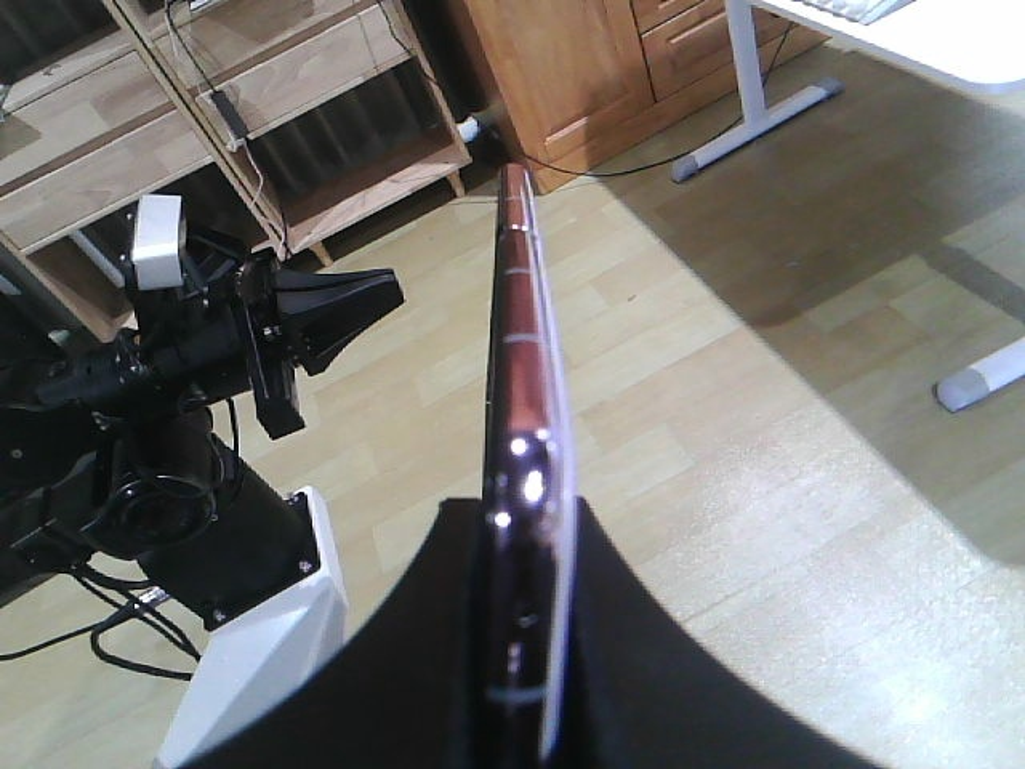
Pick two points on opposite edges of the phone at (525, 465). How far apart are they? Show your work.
Physical size ≈ 1.0 cm
Edge pixels: (483, 464), (573, 468)
Size in pixels = √((573 - 483)² + (468 - 464)²) = 90 px
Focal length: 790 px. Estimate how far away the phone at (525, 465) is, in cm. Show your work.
Depth = focal length × physical size / size in pixels = 790 × 1.0 / 90 = 8.8 cm
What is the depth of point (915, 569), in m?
1.183
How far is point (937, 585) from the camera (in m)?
1.156
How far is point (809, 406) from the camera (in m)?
1.440
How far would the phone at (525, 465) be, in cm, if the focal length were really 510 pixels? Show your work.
Depth = focal length × physical size / size in pixels = 510 × 1.0 / 90 = 5.7 cm
